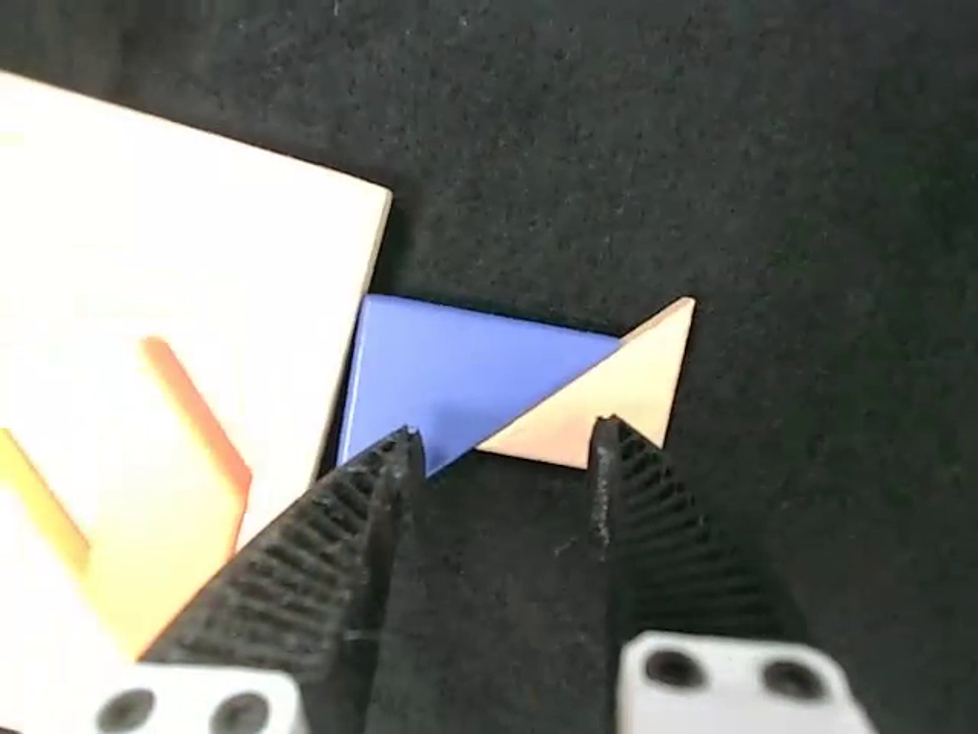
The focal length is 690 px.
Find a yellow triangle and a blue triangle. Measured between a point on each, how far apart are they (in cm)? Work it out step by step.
Yellow triangle: pixel (630, 386), depth ~ 12.8 cm
Blue triangle: pixel (453, 373), depth ~ 12.7 cm
Offset across the image ~ 3.3 cm
Depth offset = 12.8 - 12.7 = 0.1 cm
Straight-line distance = sqrt(offset across the image**2 + depth offset**2) = sqrt(3.3**2 + 0.1**2) = 3.3 cm
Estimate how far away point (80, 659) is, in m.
0.136
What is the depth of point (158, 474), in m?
0.130
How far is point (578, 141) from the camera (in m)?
0.128
